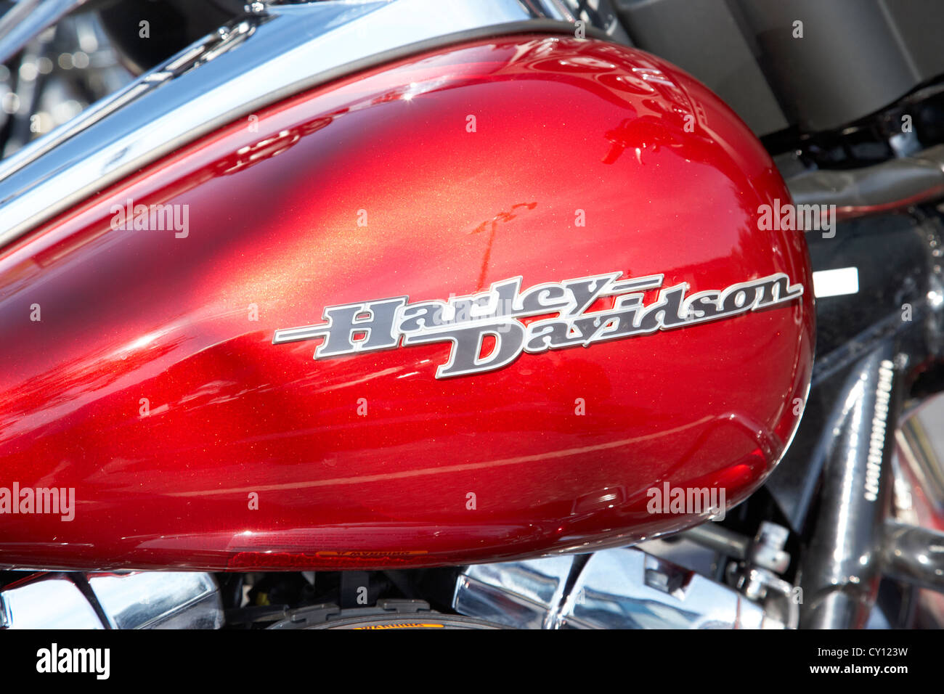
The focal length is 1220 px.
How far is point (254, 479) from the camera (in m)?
0.462
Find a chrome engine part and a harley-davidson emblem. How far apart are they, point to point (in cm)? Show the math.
Chrome engine part: pixel (605, 596), depth ≈ 55.7 cm
Harley-davidson emblem: pixel (532, 302), depth ≈ 46.5 cm
Difference in the image plane ≈ 13.6 cm
Depth difference = 55.7 − 46.5 = 9.2 cm
Straight-line distance = √(difference in the image plane² + depth difference²) = √(13.6² + 9.2²) = 16.4 cm
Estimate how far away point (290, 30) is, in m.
0.509
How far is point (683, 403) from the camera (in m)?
0.487
